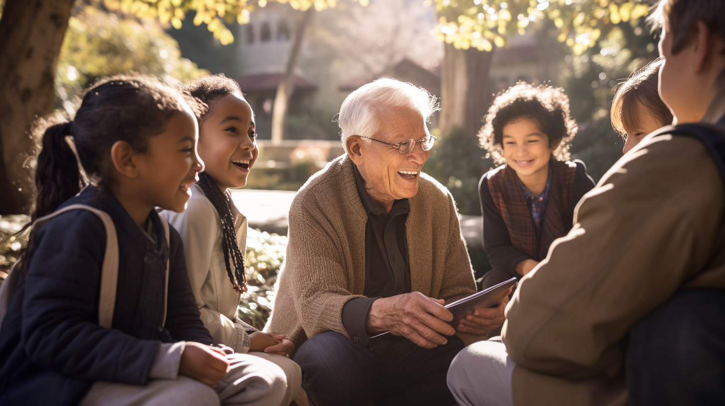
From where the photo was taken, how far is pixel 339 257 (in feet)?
8.21

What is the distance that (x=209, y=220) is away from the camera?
2193mm

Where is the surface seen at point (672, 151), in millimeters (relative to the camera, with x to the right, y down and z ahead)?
(712, -118, 1145)

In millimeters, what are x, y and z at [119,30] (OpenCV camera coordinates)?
(-8779, -6240, 18047)

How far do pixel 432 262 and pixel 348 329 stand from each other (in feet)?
2.47

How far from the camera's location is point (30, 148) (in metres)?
5.66

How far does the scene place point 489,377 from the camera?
5.14ft

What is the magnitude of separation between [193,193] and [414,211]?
1.16m

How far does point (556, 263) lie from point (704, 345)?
355mm

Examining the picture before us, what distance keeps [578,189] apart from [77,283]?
2903 mm

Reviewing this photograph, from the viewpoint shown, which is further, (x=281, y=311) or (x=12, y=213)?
(x=12, y=213)

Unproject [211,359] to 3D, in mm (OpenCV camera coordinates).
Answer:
(-480, 497, 1584)

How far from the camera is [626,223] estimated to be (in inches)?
45.6

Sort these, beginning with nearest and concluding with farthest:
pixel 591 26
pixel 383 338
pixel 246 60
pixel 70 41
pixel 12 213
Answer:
1. pixel 383 338
2. pixel 12 213
3. pixel 591 26
4. pixel 70 41
5. pixel 246 60

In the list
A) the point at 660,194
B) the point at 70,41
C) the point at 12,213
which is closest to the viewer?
the point at 660,194

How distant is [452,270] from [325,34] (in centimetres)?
3078

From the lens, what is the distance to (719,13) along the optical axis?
48.5 inches

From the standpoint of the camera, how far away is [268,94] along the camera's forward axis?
1278 inches

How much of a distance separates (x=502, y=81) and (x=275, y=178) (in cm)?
1903

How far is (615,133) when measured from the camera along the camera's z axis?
8797 millimetres

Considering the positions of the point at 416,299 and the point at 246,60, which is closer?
the point at 416,299

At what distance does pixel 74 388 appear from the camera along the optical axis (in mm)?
1445
